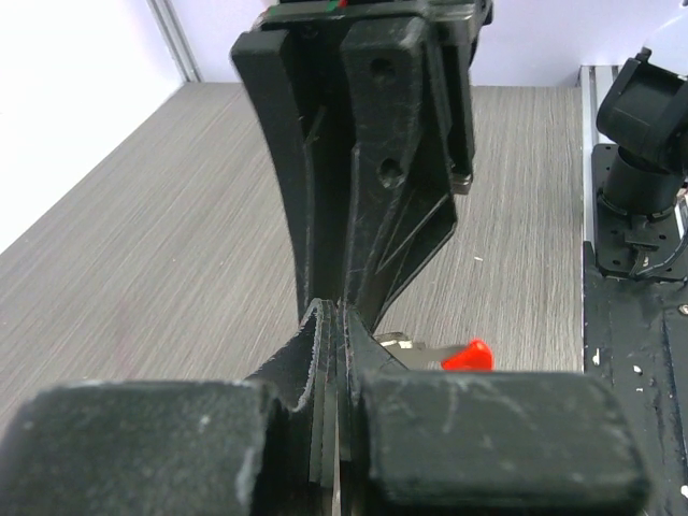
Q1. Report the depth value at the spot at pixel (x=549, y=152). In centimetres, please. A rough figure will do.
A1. about 52 centimetres

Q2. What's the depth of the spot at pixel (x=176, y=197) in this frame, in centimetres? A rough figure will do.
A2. about 58 centimetres

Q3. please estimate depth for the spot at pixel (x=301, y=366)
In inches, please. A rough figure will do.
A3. about 3 inches

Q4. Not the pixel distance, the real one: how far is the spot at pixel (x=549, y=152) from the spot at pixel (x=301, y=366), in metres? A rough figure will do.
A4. about 0.53 metres

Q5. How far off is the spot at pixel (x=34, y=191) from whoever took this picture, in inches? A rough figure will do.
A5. about 24 inches

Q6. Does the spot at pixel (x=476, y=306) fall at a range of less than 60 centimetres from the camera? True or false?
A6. true

